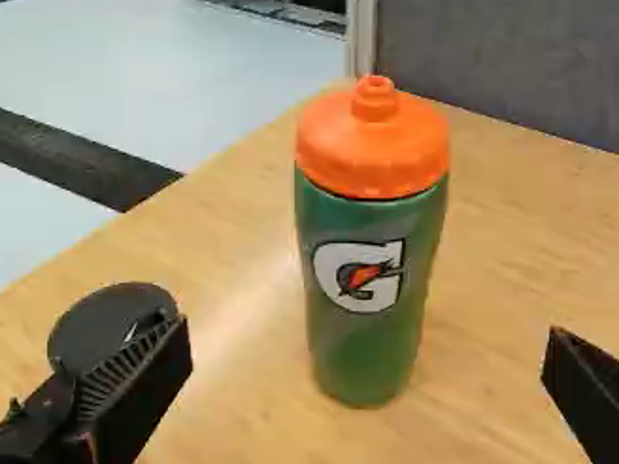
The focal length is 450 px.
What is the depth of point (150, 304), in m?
0.370
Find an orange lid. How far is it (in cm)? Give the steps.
Position in the image: (372, 138)
Endpoints: (299, 137), (448, 137)
Size in the image = 448 - 299 = 149 px
Actual size: about 6.3 cm
Distance = focal length * actual size / size in the image = 450 * 6.3 / 149 = 19.0 cm
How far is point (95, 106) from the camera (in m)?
2.118
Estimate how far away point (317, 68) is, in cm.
245.0
